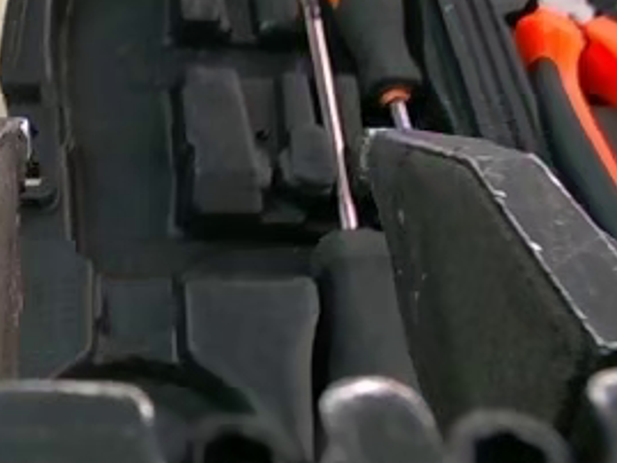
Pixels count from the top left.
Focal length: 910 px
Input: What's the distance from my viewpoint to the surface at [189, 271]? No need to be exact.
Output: It's about 0.25 meters away.
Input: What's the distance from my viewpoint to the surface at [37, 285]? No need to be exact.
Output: It's about 0.22 meters away.
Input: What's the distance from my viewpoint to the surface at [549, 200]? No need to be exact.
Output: It's about 0.08 meters away.
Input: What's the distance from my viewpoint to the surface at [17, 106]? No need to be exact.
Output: It's about 0.24 meters away.
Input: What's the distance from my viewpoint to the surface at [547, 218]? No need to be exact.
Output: It's about 0.08 meters away.
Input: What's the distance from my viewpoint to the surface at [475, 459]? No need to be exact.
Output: It's about 0.07 meters away.
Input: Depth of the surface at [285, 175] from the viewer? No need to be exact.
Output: 0.26 meters.
